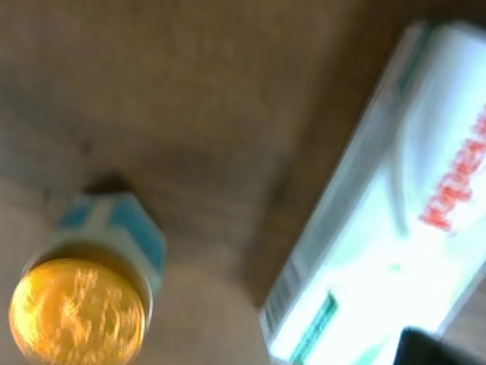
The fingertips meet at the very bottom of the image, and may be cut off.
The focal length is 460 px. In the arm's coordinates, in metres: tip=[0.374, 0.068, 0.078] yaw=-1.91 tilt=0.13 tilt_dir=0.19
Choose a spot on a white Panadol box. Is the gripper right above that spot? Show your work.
White Panadol box: pixel (482, 114)
Spot straight below the gripper: (188, 211)
Offset right in the picture ~ 0.083 m
Offset up in the picture ~ 0.043 m
Picture right, in the arm's axes = (cos(yaw), sin(yaw)) = (cos(-1.91), sin(-1.91)) = (-0.333, -0.943)
Picture up, in the arm's axes = (-sin(yaw), cos(yaw)) = (0.943, -0.333)
Move = offset right * picture right + offset up * picture up = 0.083 * (-0.333, -0.943) + 0.043 * (0.943, -0.333) = (0.013, -0.093) m
New position = tip + move = (0.374, 0.068) + (0.013, -0.093) = (0.387, -0.025) m
Length of the move = sqrt(0.013**2 + (-0.093)**2) = 0.094 m
Lined up (within 0.02 m)? 0.094 >= 0.02, so no
